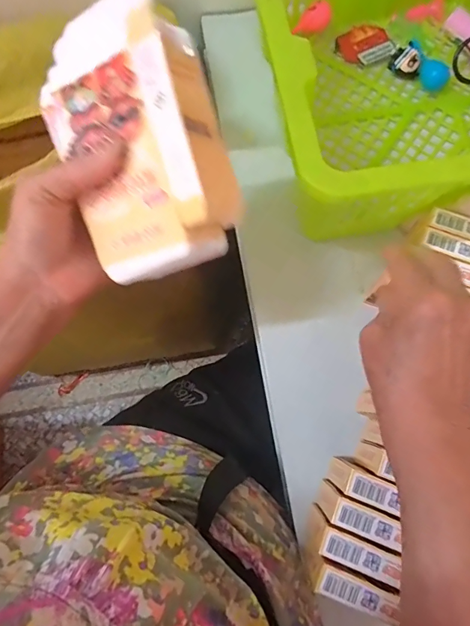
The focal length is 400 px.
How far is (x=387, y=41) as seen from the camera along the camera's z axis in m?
0.476

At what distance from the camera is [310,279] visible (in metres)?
0.420

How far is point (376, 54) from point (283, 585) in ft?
1.815

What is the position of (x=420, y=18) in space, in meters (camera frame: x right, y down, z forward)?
(0.219, -0.348, 0.472)

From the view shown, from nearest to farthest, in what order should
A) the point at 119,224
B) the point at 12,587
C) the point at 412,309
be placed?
the point at 12,587, the point at 412,309, the point at 119,224

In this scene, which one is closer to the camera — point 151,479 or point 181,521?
point 181,521

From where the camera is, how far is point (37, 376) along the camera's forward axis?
3.281 feet

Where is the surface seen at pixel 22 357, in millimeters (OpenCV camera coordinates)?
(-149, 31, 280)

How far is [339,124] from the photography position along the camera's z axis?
451 mm

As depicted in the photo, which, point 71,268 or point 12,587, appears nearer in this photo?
point 12,587

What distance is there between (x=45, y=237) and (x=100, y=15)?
0.426 feet

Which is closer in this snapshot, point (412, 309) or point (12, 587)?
point (12, 587)

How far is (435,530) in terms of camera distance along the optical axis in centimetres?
22.0

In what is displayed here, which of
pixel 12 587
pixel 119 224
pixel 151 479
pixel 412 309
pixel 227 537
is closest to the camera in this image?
pixel 12 587

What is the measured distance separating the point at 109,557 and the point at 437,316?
220mm

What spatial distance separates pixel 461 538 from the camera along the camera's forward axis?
219mm

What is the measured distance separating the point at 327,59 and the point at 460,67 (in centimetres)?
15.7

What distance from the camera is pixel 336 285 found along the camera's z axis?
16.31 inches

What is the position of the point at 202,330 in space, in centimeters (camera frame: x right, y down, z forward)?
(-7.7, 4.0, 93.9)

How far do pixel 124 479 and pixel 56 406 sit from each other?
29.26 inches

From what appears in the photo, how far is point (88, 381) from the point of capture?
1005 mm

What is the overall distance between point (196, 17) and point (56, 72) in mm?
316

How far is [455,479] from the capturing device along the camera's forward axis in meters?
0.220
